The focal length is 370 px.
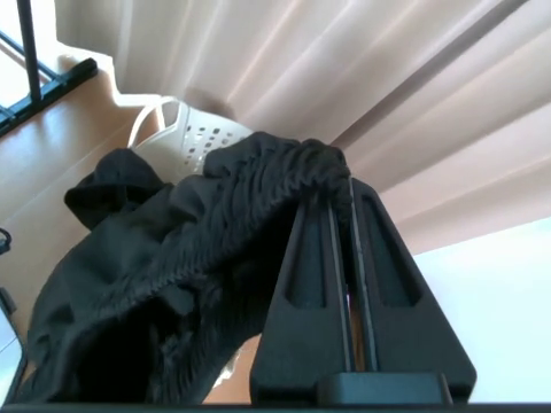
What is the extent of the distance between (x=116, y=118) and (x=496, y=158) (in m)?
1.005

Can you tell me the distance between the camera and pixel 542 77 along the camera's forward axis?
48.6 cm

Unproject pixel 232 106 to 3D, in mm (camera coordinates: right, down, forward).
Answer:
(-106, -254, 956)

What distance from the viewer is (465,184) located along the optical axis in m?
0.700

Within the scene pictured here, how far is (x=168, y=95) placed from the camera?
3.558 feet

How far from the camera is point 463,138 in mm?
622

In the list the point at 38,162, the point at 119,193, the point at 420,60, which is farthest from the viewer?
the point at 38,162

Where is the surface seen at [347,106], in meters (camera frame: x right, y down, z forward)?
(0.139, -0.192, 0.703)

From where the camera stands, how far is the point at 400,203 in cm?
84.1

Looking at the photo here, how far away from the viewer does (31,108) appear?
3.322ft

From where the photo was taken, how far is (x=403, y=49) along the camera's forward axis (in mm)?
565

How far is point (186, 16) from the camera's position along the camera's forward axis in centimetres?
86.6

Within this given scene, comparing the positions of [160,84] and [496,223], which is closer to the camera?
[496,223]

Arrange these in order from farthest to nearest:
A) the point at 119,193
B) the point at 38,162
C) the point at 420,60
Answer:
the point at 38,162 > the point at 119,193 > the point at 420,60

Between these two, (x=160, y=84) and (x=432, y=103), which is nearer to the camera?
(x=432, y=103)

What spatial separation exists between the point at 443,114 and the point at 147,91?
0.861 m

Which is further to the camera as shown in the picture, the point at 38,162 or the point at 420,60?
the point at 38,162

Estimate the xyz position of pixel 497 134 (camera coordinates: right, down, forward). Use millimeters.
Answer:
(362, -117, 570)

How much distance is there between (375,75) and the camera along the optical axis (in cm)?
62.5

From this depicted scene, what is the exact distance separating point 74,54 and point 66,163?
33.6 centimetres

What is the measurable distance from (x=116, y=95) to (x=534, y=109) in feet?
3.537

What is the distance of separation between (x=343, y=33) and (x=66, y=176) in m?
0.803

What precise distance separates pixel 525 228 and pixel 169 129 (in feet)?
2.532
